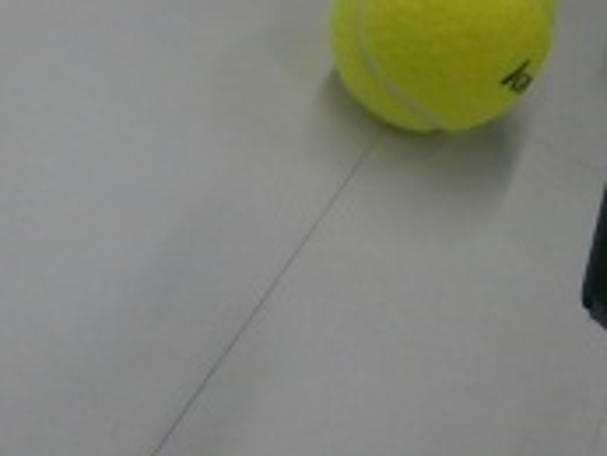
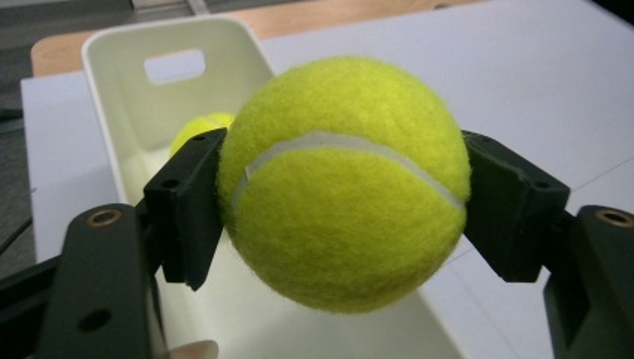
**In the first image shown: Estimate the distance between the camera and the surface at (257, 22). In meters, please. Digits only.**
0.272

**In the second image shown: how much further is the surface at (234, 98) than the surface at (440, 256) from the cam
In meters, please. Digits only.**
0.188

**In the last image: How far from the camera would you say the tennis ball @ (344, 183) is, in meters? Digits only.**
0.056

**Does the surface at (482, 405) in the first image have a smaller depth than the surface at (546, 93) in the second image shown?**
yes

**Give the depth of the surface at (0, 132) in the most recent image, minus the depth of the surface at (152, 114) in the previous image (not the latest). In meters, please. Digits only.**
0.821

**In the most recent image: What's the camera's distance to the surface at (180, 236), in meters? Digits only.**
0.073

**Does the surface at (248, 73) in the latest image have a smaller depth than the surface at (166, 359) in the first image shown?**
no

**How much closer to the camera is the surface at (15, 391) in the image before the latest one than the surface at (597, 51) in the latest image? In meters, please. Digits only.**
0.289

